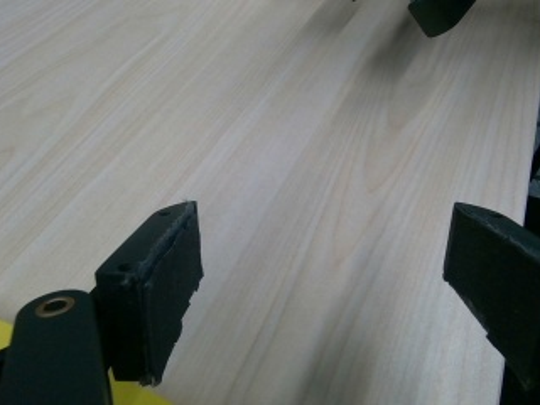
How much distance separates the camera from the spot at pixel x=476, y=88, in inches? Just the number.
7.9
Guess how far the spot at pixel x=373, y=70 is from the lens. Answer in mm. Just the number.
212
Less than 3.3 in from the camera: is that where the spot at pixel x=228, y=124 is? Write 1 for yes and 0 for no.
0
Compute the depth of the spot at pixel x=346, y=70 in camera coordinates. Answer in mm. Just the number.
213
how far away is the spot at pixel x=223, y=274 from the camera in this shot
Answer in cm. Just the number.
14.9
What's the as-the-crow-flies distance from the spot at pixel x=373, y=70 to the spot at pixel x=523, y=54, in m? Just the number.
0.097
